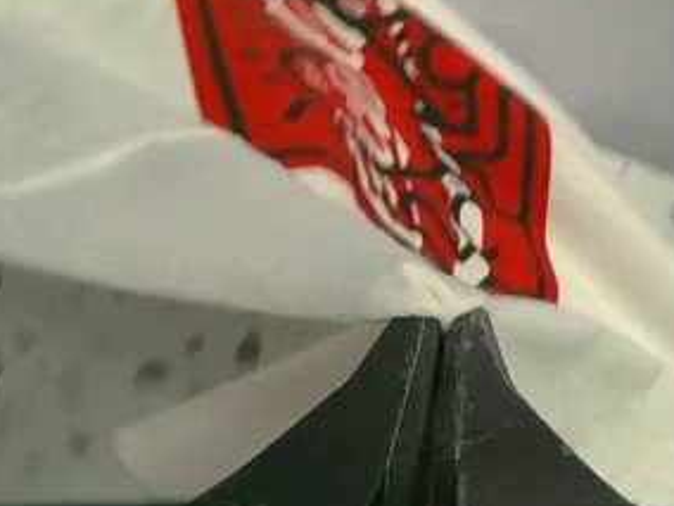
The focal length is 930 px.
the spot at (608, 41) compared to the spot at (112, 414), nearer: The spot at (112, 414).
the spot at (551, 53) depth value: 0.759 metres.
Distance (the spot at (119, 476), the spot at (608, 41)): 0.515 metres.
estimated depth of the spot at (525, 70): 0.778 metres.
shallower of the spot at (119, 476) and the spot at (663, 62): The spot at (119, 476).
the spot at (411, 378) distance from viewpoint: 0.109 metres.
